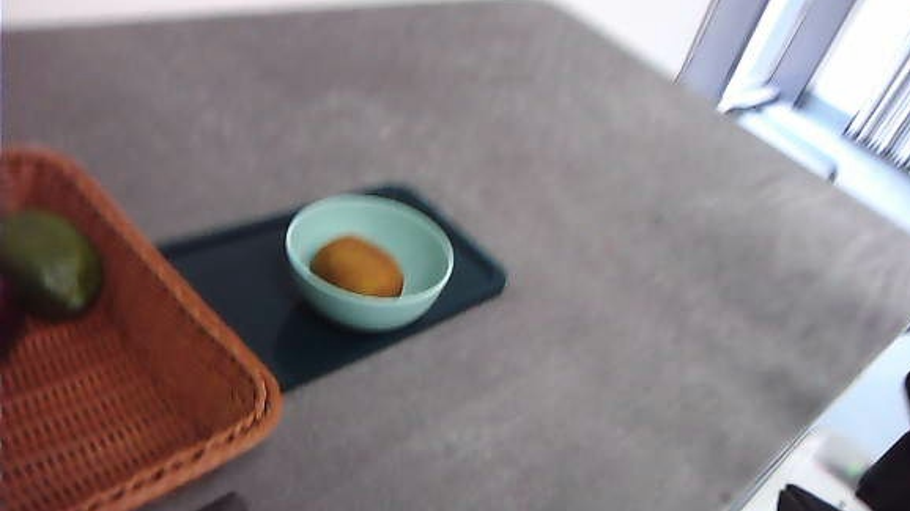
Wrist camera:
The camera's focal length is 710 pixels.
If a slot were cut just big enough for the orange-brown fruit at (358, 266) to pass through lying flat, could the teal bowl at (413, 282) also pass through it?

no

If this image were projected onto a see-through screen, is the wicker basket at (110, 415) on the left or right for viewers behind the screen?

right

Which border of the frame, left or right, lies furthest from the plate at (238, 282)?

right

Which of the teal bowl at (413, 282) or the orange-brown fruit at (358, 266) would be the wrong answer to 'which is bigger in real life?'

the orange-brown fruit

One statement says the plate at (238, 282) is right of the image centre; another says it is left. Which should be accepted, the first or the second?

the second

